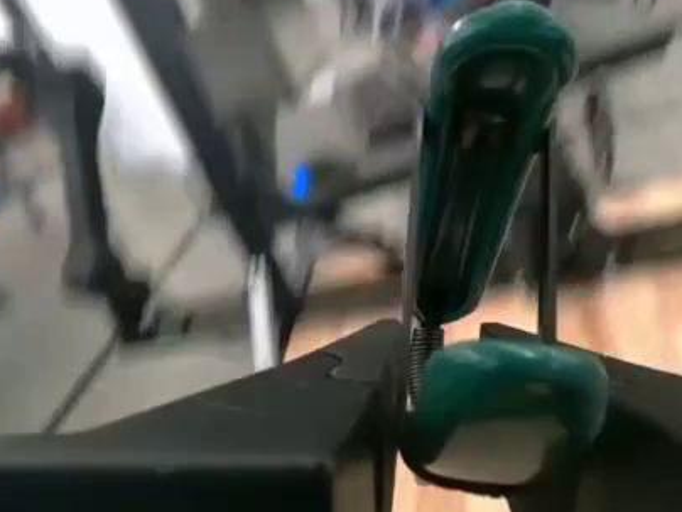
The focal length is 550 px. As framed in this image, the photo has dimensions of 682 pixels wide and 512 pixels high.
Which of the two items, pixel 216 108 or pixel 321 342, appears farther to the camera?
pixel 321 342

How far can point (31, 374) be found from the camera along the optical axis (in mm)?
2614

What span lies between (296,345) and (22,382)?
2338 mm

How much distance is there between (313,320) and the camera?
0.77 metres

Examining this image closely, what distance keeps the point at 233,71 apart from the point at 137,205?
210.4cm

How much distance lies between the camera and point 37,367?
2.65 m

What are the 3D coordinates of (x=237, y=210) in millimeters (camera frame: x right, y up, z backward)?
(-124, 55, -677)

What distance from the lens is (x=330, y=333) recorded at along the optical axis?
28.85 inches

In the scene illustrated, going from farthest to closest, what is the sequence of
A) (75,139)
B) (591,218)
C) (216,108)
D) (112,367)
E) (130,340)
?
(112,367) → (130,340) → (75,139) → (591,218) → (216,108)

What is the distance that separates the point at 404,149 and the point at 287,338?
430 millimetres

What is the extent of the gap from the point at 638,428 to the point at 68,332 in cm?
312.4

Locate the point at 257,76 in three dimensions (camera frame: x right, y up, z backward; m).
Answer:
(-0.319, 0.695, -2.164)

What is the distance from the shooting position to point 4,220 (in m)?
4.20

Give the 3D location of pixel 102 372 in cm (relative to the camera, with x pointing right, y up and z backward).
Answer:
(-101.4, -49.8, -244.2)

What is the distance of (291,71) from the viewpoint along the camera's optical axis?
2.20 metres

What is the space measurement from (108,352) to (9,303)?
1.17m

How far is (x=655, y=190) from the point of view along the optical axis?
0.73 metres

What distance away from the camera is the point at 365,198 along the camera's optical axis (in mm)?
957

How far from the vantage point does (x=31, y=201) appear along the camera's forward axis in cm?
406.7

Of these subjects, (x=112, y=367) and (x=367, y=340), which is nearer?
(x=367, y=340)

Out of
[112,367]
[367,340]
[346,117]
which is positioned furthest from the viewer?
[112,367]

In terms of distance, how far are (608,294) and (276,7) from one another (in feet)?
15.59

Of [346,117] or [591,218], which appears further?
[346,117]
